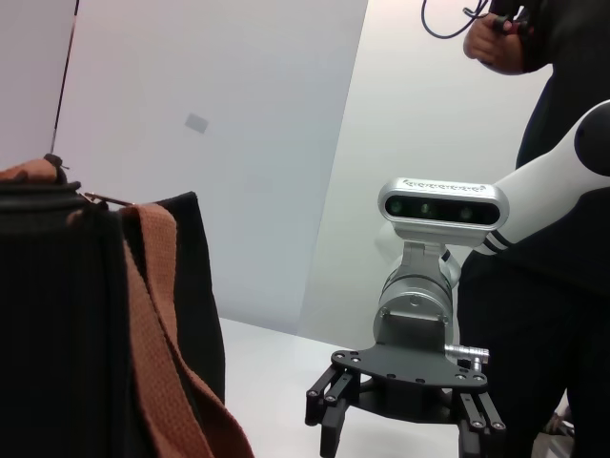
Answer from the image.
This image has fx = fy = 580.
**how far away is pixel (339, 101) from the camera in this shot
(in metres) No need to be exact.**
I'd say 0.82 m.

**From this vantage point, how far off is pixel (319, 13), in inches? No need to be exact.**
It's roughly 32 in from the lens.

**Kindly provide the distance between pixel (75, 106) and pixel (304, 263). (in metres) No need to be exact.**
Best guess: 0.40 m.

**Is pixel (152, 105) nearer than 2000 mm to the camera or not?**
yes

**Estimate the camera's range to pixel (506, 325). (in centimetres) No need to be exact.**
About 89 cm.

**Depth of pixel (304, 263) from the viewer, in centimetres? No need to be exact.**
It's roughly 85 cm from the lens.

